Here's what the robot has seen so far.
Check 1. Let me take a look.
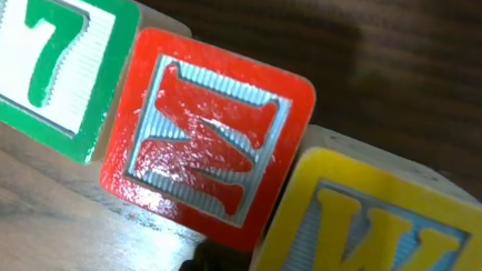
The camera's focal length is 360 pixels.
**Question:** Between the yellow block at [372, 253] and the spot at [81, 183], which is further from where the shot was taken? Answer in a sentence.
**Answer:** The spot at [81, 183] is the more distant one.

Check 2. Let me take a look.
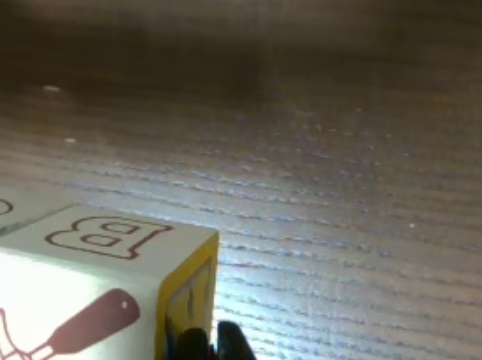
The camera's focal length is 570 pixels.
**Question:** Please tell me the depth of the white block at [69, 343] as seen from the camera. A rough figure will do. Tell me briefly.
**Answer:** Maybe 85 mm.

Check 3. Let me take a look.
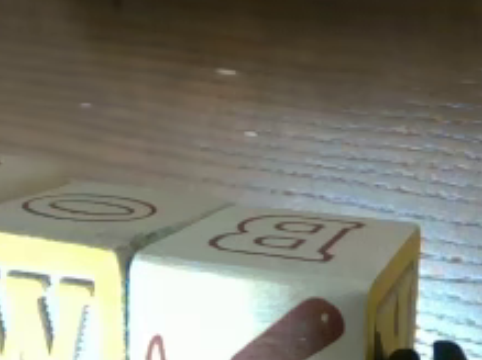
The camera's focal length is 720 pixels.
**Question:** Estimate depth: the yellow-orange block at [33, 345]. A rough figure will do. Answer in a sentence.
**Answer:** The camera is 94 mm from the yellow-orange block at [33, 345].

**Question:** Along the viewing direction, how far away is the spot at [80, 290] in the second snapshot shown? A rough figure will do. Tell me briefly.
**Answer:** Estimated at 83 mm.

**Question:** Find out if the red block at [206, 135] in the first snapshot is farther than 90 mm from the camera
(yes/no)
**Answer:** No

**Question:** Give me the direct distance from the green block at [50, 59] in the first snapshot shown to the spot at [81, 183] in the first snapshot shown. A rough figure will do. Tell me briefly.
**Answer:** Just about 47 mm.

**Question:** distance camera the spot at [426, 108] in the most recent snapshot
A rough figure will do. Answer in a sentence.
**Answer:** That's 174 mm.

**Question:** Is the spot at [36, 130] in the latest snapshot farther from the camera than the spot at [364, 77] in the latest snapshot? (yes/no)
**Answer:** Yes

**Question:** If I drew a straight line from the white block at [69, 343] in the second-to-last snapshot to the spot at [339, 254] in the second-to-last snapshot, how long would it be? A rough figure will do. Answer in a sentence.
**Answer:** They're about 102 mm apart.

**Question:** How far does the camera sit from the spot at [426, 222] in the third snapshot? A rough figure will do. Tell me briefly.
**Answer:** 179 mm from the camera.

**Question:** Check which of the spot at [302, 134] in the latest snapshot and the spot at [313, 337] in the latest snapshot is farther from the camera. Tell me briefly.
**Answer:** Looks like the spot at [302, 134] in the latest snapshot.

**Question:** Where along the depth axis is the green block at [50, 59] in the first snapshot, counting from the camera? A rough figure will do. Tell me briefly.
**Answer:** Estimated at 61 mm.

